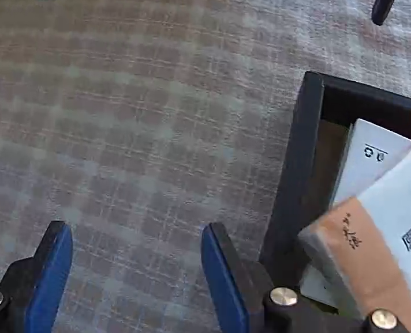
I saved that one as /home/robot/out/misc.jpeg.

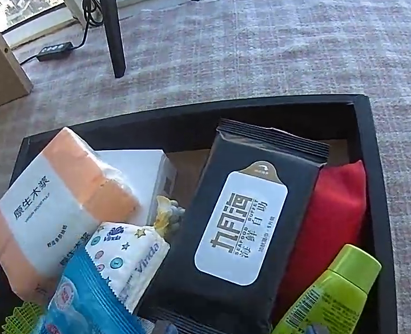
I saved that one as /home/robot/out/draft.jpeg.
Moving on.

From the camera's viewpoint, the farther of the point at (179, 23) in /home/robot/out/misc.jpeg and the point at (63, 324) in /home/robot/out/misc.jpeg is the point at (179, 23) in /home/robot/out/misc.jpeg.
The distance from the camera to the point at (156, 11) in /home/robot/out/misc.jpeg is 29.7 cm.
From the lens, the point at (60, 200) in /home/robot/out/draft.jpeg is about 22.3 cm away.
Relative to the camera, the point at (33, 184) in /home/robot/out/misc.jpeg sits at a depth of 26.1 cm.
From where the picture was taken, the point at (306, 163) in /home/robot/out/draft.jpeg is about 22.0 cm away.
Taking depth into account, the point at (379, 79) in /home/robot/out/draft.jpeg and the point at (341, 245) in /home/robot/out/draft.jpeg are 19.3 cm apart.
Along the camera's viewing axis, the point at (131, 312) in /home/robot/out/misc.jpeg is 23.3 cm out.
